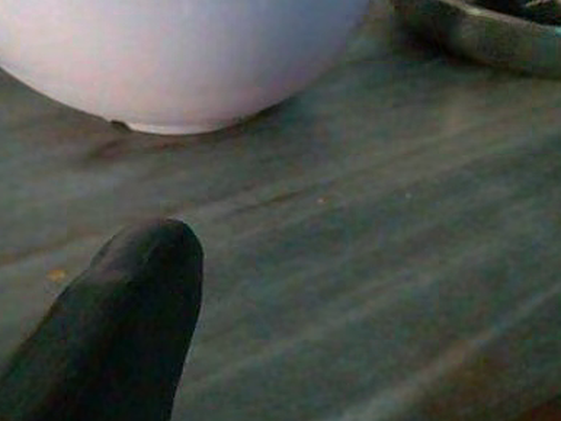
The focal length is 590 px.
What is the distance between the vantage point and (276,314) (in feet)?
0.509

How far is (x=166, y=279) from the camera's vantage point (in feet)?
0.279

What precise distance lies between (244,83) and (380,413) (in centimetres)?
10.4

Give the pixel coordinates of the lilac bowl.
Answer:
[143,5]

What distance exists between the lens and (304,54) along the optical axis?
0.184 m

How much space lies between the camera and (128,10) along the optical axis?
15.4 cm

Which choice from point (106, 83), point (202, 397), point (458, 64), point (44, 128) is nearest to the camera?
point (202, 397)

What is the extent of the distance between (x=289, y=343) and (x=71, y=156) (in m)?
0.104

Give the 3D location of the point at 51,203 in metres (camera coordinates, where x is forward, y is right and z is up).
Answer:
(0.186, -0.068, 0.002)

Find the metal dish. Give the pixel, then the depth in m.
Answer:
(521, 26), 0.245 m

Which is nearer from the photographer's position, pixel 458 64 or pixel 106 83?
pixel 106 83

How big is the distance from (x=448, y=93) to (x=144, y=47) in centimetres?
14.0

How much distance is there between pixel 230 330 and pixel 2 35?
10.2 cm

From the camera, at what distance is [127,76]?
17.1 centimetres

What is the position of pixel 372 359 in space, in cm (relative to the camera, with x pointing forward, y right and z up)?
(14.6, 2.3, -3.8)

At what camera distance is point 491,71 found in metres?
0.268

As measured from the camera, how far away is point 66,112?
22.5cm

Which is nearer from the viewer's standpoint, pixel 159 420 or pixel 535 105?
pixel 159 420

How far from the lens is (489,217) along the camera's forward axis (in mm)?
189
